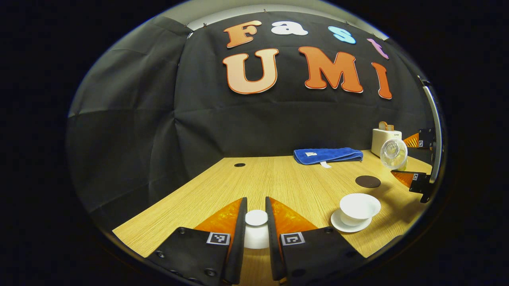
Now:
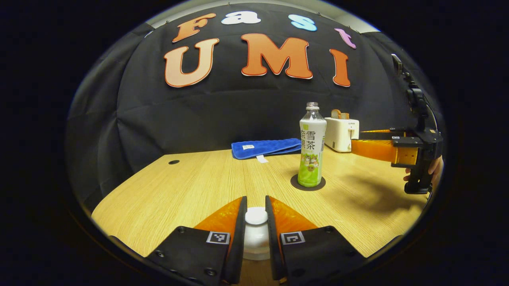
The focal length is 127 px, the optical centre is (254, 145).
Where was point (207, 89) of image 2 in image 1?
[273, 98]
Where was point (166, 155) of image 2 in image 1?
[227, 158]
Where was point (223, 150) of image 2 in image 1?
[285, 156]
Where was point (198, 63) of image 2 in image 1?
[263, 72]
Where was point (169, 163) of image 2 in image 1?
[235, 165]
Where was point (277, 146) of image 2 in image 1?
[336, 154]
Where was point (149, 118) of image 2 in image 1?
[211, 121]
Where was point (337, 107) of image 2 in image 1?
[383, 119]
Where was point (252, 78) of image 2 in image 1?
[314, 90]
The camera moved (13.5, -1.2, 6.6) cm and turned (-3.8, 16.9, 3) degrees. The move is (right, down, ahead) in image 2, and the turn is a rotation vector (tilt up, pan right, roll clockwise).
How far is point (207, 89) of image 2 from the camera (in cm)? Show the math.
Match in image 1: (273, 98)
Lens distortion: too large to triangulate
Estimated depth ≈ 52.2 cm
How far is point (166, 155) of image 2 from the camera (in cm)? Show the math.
Match in image 1: (227, 158)
Lens distortion: too large to triangulate
Estimated depth ≈ 59.2 cm
